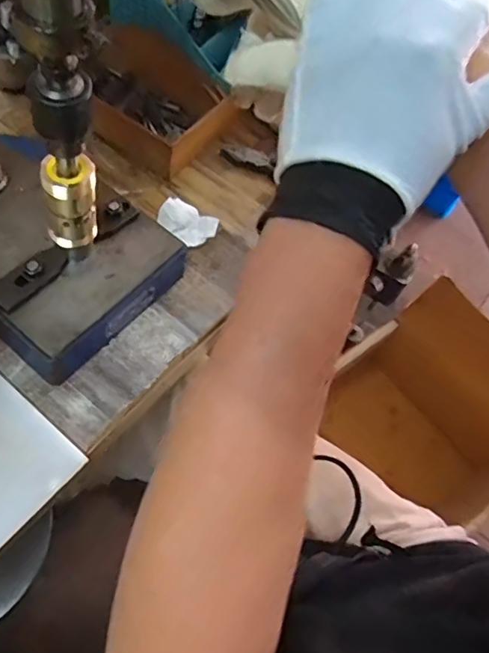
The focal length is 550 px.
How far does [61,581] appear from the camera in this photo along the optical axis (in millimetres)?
1009

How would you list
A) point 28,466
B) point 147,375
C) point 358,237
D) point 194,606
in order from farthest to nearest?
point 147,375 > point 28,466 > point 358,237 > point 194,606

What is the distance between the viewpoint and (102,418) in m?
0.464

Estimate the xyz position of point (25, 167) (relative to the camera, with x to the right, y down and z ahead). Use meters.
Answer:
(-0.215, -0.155, 0.522)

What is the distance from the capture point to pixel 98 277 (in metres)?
0.478

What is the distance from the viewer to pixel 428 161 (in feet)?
0.985

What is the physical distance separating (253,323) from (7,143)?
0.394 m

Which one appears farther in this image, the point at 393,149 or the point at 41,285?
the point at 41,285

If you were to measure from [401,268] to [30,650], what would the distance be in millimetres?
995

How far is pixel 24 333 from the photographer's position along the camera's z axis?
43.8cm

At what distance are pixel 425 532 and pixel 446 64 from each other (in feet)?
1.448

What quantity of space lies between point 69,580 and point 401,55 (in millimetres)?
1038

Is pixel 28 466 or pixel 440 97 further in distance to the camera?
pixel 28 466

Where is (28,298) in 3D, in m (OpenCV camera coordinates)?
(-0.185, -0.024, 0.451)

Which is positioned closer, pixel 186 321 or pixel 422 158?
pixel 422 158

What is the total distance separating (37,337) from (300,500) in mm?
267

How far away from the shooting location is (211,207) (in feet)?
2.031

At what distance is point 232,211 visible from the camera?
0.618 m

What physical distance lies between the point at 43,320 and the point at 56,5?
0.232m

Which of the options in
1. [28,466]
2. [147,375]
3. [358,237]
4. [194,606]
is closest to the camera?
[194,606]

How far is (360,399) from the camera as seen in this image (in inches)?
42.57

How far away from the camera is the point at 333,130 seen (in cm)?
29.6

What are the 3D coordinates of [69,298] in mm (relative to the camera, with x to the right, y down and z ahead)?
(-152, -23, 461)
